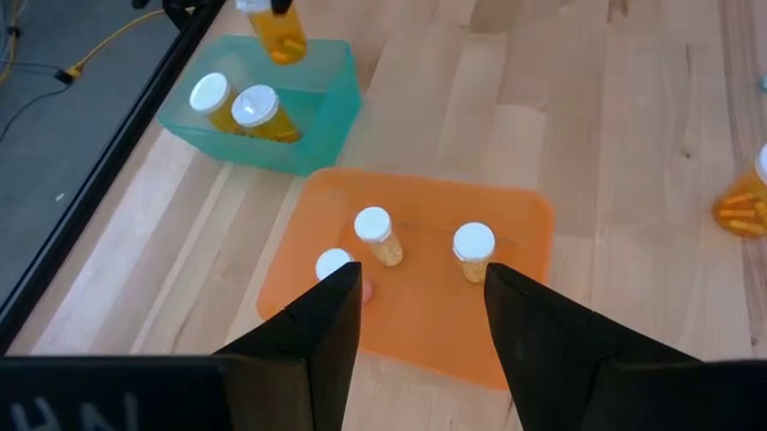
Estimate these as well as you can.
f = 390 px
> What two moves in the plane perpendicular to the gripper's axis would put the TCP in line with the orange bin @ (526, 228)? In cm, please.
10 cm right, then 5 cm down.
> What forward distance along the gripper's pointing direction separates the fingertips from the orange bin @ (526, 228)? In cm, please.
Around 18 cm.
